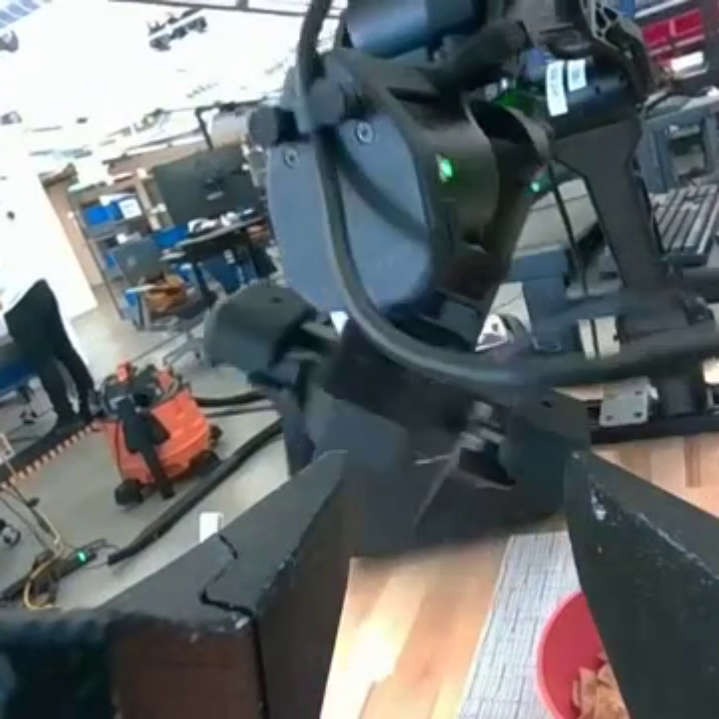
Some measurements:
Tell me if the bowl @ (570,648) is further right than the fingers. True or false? true
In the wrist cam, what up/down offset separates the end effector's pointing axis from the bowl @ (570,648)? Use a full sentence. In the end effector frame, the vertical misalignment between the approach axis and the bowl @ (570,648) is 24.3 cm down.
